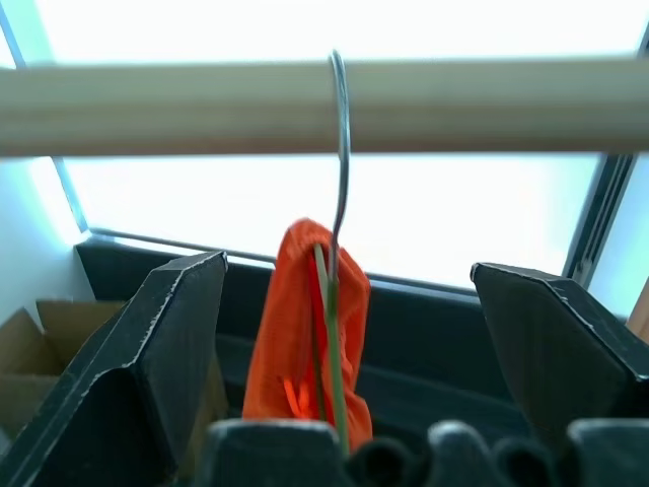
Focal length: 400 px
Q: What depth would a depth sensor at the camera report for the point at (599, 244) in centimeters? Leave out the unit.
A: 75.7
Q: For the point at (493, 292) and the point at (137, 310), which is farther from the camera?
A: point at (493, 292)
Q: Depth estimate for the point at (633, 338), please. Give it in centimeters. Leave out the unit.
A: 6.4
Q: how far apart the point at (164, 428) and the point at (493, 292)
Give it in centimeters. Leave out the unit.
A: 7.7
